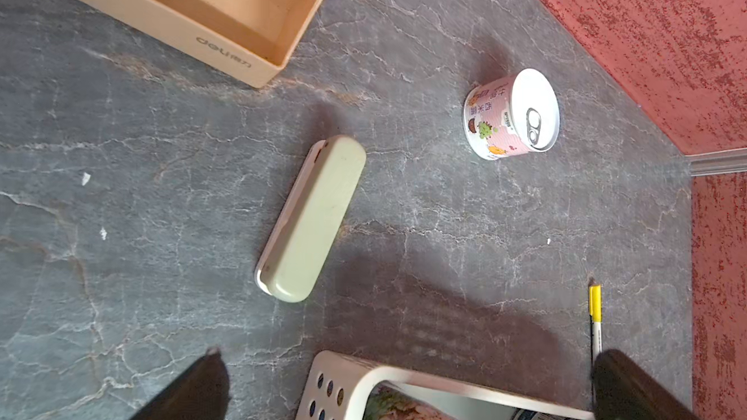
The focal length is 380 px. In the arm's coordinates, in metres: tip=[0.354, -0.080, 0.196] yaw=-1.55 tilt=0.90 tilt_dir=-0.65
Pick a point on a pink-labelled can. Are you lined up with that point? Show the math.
Pink-labelled can: at (510, 109)
Spot straight below the gripper: (227, 290)
Gap right in the image ≈ 0.211 m
Gap up in the image ≈ 0.135 m
Image right, in the arm's axes = (cos(yaw), sin(yaw)) = (cos(-1.55), sin(-1.55)) = (0.021, -1.000)
Image up, in the arm's axes = (-sin(yaw), cos(yaw)) = (1.000, 0.021)
Move = gap right × image right + gap up × image up = 0.211 × (0.021, -1.000) + 0.135 × (1.000, 0.021) = (0.139, -0.208) m
New position = tip + move = (0.354, -0.080) + (0.139, -0.208) = (0.493, -0.288) m
Distance to move = √(0.139² + (-0.208)²) = 0.250 m
Lined up (within 0.02 m)? 0.250 ≥ 0.02, so no
